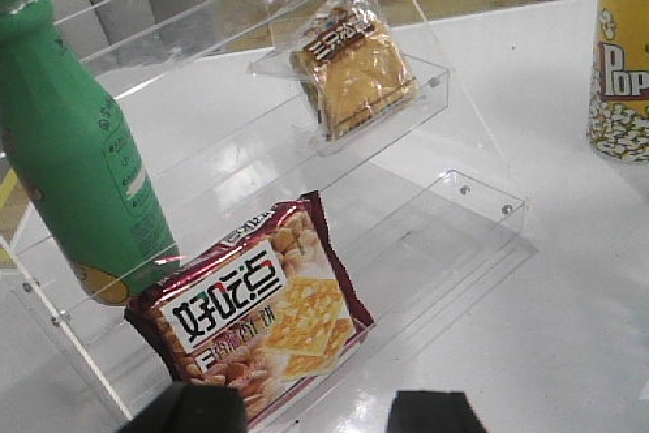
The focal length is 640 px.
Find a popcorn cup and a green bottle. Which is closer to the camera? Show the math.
Popcorn cup: pixel (640, 33), depth ≈ 50.2 cm
Green bottle: pixel (67, 140), depth ≈ 33.2 cm
Depths: 33.2 < 50.2
Answer: green bottle
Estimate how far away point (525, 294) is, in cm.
50.1
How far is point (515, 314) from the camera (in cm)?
48.8
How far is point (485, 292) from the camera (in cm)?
50.8
